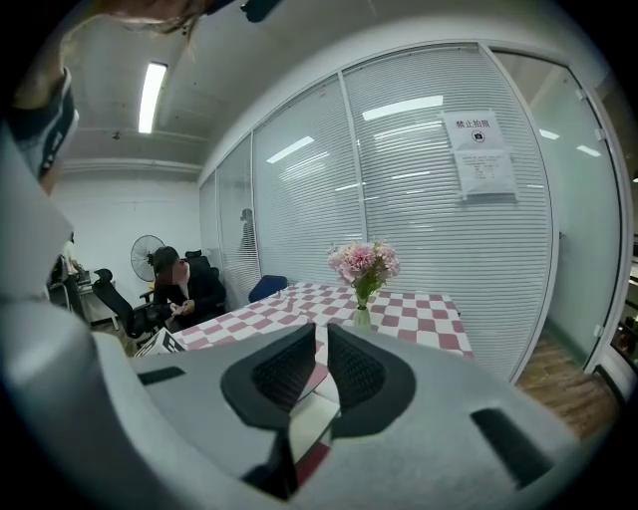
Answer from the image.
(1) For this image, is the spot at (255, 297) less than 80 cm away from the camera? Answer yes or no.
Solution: No.
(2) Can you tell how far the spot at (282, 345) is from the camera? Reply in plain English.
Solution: From the lens, the spot at (282, 345) is about 6.9 cm away.
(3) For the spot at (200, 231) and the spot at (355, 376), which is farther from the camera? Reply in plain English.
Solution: Looking at the spot at (200, 231) and the spot at (355, 376), the one further back is the spot at (200, 231).
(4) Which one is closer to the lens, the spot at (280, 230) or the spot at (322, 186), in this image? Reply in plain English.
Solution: In the depth comparison of the spot at (280, 230) and the spot at (322, 186), the closer one is the spot at (322, 186).
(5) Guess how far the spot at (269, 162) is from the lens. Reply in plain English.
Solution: The z-distance from the camera to the spot at (269, 162) is 126.5 cm.
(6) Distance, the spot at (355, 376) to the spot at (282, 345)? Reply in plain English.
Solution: From the spot at (355, 376) to the spot at (282, 345) it is 4.6 cm.
